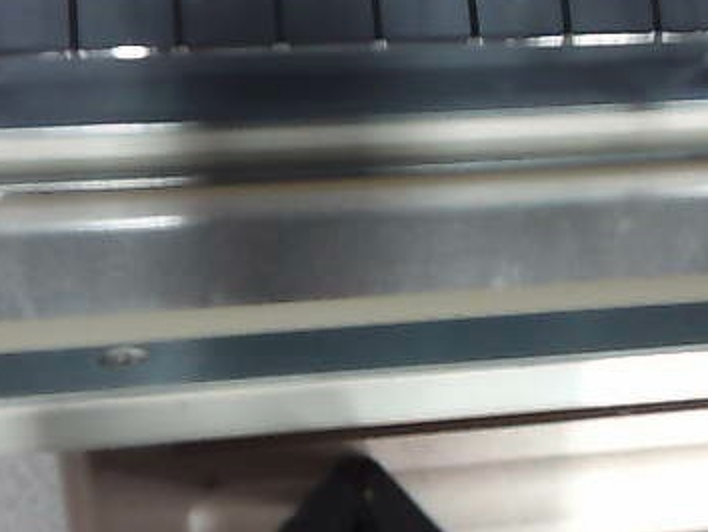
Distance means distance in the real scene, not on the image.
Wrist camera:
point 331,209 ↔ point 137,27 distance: 0.085 meters
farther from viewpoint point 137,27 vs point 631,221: Point 137,27
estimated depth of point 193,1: 0.263 meters
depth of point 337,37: 0.264 meters
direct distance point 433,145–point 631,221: 0.071 meters
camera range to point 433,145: 0.261 meters
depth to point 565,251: 0.187 meters
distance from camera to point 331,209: 0.224 meters
